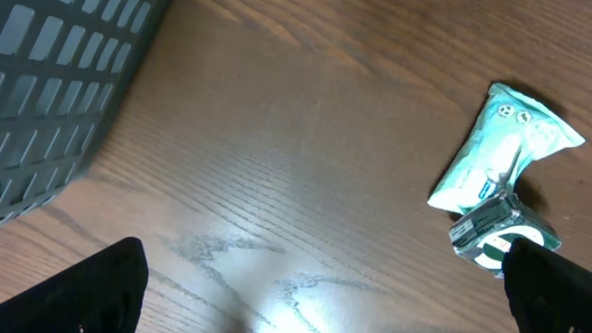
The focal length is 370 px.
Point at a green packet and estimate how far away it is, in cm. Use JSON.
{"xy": [502, 220], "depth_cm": 28.9}
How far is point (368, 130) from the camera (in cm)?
34.1
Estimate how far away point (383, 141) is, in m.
0.341
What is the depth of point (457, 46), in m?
0.337
